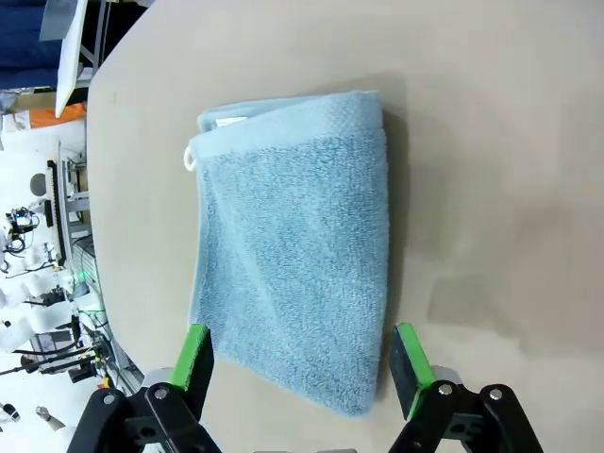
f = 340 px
Find the distance between the surface at 125,358 and the camera. Use m.
=> The surface at 125,358 has a depth from the camera of 1.530 m.
the depth at the surface at 578,384? Use m.
=> The surface at 578,384 lies at roughly 0.105 m from the camera.
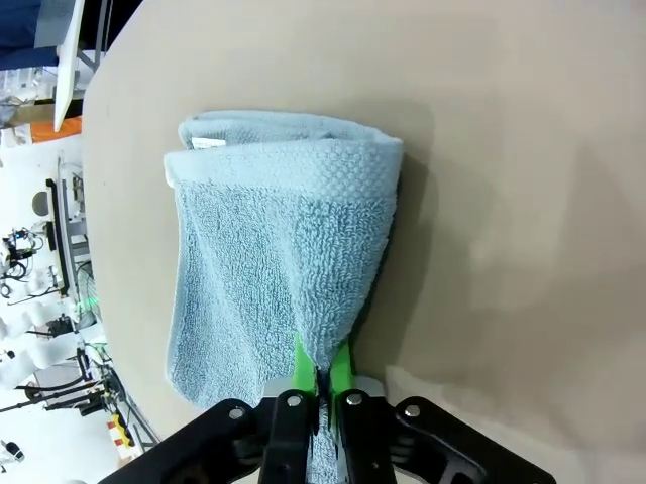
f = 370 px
Find the distance between the surface at 292,347 and the camera. Use m.
=> The surface at 292,347 has a depth from the camera of 0.160 m.
the depth at the surface at 92,116? Use m.
=> The surface at 92,116 lies at roughly 0.493 m from the camera.
